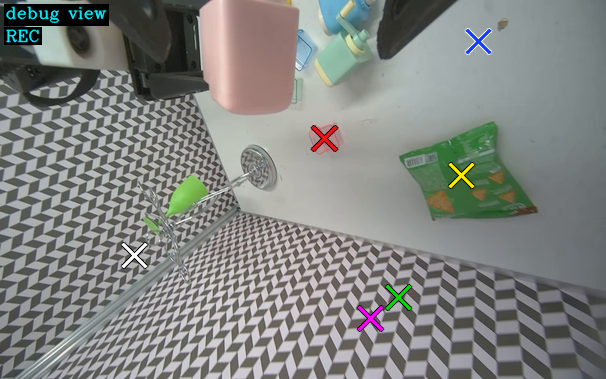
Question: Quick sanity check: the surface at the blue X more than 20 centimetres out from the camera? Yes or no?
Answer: yes

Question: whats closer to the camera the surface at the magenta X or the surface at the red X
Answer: the surface at the magenta X

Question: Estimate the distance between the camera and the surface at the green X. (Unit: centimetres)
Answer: roughly 42.8 centimetres

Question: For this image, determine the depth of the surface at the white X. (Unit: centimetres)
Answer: roughly 71.5 centimetres

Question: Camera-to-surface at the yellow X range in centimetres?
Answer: roughly 34.2 centimetres

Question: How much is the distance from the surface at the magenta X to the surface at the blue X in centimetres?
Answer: roughly 46.1 centimetres

